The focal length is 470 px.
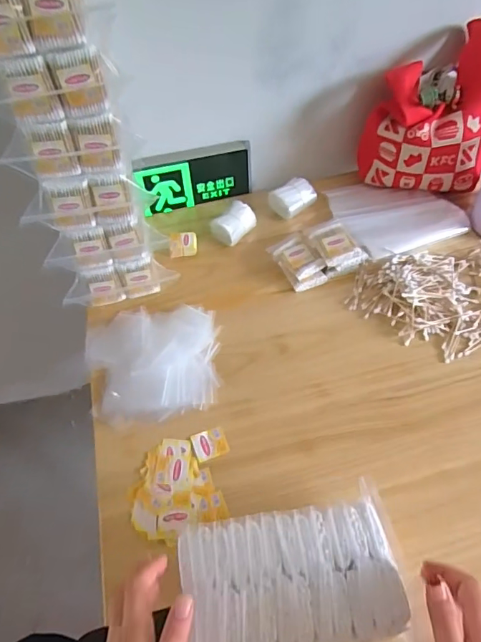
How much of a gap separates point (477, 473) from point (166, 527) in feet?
1.237

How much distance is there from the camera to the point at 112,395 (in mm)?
659

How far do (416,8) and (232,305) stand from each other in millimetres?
1481

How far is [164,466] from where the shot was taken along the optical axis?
600 mm

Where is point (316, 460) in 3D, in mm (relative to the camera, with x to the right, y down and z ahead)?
(96, 177, 604)

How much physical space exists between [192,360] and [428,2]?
161.1 centimetres

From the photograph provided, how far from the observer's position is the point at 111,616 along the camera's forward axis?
0.406 m

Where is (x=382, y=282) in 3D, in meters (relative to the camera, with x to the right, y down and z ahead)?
(0.223, -0.060, 0.744)

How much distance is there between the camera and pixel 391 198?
35.16 inches

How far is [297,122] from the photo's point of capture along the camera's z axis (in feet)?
2.868

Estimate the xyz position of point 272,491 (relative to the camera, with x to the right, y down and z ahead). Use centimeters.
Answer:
(3.9, 20.9, 58.3)

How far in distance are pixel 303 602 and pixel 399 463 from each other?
22.1 centimetres

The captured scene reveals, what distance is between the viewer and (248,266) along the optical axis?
804mm

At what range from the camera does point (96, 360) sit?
694mm

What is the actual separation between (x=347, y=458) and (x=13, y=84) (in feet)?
1.940

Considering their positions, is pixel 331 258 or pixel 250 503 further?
pixel 331 258

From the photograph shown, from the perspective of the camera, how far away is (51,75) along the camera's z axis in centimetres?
54.1

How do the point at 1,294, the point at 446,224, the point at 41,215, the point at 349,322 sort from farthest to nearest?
the point at 1,294, the point at 446,224, the point at 349,322, the point at 41,215

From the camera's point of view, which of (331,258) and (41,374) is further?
(41,374)

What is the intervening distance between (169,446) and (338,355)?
0.885ft

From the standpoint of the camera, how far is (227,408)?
648 mm

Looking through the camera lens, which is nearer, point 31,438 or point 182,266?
point 182,266

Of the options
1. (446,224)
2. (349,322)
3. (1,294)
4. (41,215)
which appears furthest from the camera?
(1,294)
